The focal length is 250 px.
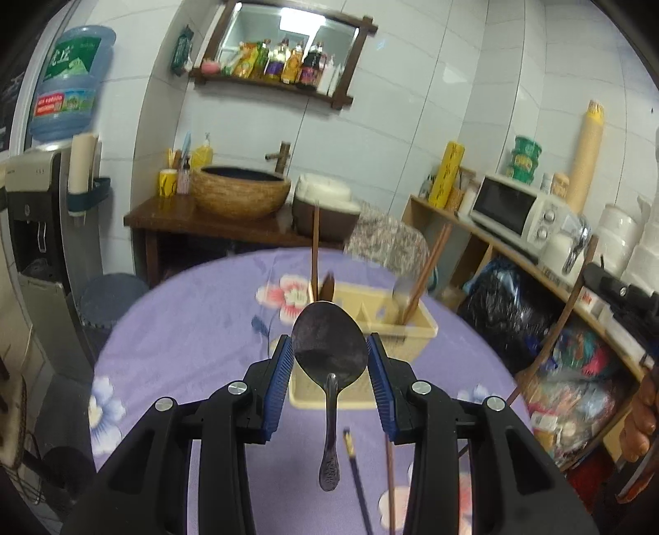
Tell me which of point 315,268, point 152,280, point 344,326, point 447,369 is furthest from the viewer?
point 152,280

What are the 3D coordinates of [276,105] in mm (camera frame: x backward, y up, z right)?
(-945, 776, -246)

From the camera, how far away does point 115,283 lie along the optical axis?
2.211ft

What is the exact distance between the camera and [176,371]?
0.273 m

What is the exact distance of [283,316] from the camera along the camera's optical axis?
1.449 ft

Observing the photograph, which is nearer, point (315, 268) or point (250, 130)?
point (315, 268)

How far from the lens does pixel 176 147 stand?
911mm

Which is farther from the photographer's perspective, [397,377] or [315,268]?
[315,268]

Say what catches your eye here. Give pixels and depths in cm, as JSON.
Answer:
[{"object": "spoon", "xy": [330, 346], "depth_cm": 11.5}, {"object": "tray", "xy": [412, 329], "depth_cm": 24.7}]

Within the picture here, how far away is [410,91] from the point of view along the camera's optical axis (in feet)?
3.337

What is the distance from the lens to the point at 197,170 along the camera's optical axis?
2.436 ft

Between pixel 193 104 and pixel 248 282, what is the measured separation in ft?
3.212

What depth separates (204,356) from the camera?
31.3 cm

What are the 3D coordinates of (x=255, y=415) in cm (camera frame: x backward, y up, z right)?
(-6.8, -4.4, -2.3)

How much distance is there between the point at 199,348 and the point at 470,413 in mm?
351

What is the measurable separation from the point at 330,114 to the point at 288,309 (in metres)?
1.002

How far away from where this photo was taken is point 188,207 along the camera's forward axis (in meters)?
0.803

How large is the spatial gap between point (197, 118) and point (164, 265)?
26.87 inches
